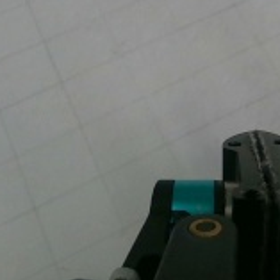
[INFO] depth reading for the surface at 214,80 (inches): 5.4
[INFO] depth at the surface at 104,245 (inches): 5.0
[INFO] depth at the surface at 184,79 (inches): 5.5
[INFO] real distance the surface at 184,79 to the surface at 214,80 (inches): 0.4
